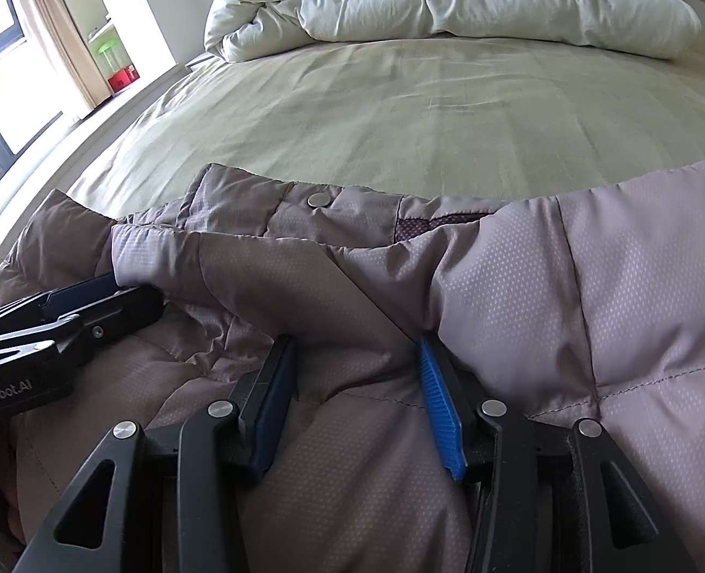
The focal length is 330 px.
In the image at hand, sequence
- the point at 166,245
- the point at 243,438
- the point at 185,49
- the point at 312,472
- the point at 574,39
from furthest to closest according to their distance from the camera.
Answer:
the point at 185,49 → the point at 574,39 → the point at 166,245 → the point at 312,472 → the point at 243,438

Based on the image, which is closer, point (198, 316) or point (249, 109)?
point (198, 316)

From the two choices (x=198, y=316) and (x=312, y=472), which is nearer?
(x=312, y=472)

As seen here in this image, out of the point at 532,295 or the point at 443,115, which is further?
the point at 443,115

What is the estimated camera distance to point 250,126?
1.077ft

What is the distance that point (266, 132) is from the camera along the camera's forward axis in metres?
0.31

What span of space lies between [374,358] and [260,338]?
4.3 centimetres

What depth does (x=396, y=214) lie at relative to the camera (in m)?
0.13

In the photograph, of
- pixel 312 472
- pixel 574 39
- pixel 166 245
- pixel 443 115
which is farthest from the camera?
pixel 574 39

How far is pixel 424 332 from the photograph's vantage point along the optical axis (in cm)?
11.2

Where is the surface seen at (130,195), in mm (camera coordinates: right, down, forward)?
(-253, -97, 308)

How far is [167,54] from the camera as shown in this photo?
1.16 m

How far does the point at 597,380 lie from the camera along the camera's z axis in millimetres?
82

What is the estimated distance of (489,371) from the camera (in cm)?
9.5

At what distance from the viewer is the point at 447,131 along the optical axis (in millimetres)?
243

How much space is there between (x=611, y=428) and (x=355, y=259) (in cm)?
10.6

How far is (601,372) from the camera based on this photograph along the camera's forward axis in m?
0.08

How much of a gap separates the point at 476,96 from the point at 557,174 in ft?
0.46

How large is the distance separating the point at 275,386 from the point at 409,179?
171mm

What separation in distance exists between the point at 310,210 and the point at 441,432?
0.345ft

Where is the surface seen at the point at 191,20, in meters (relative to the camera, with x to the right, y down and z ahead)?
(-0.865, -1.373, 1.175)

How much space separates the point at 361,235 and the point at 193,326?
84 millimetres

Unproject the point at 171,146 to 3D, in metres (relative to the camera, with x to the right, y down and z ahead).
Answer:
(-0.234, -0.175, 0.355)
